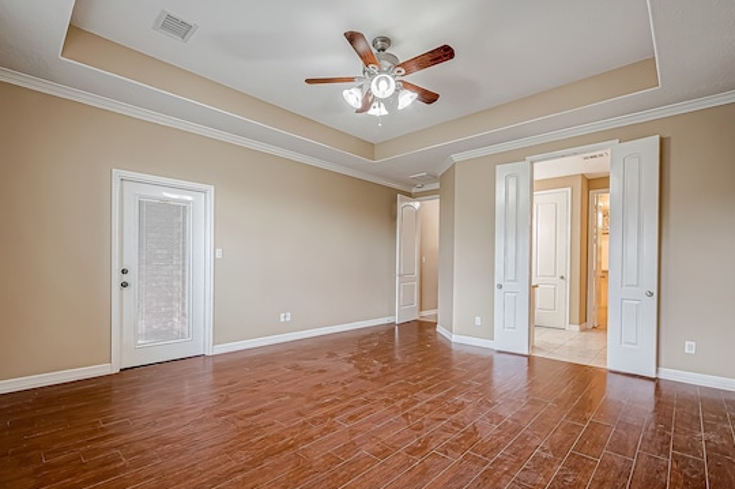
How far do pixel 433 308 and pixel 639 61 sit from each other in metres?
5.76

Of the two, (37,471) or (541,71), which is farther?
(541,71)

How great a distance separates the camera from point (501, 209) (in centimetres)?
490

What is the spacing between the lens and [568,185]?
686 cm

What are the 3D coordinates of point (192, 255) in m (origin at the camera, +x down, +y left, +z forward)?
(0.14, 2.10, 4.28)

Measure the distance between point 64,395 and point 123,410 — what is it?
722 mm

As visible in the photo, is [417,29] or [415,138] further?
[415,138]

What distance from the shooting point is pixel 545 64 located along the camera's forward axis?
11.5 ft

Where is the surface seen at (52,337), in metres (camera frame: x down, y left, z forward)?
(0.86, 2.93, 3.23)

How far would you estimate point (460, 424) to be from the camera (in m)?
2.64

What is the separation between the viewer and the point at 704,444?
2.42 meters

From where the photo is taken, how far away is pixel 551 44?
3210 mm

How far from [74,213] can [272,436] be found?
114 inches

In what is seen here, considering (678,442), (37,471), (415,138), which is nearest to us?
(37,471)

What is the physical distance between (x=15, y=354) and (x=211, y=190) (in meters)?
2.44

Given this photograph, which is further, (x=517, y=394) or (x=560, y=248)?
(x=560, y=248)

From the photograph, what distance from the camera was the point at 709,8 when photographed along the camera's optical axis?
7.85 feet

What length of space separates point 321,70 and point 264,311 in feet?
10.1

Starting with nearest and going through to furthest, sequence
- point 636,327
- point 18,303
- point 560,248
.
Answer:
1. point 18,303
2. point 636,327
3. point 560,248

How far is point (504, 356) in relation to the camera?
458 cm

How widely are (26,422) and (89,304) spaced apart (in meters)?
1.26

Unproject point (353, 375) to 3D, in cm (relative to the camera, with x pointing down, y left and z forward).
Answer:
(136, 15, 372)

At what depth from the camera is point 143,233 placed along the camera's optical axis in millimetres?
3908
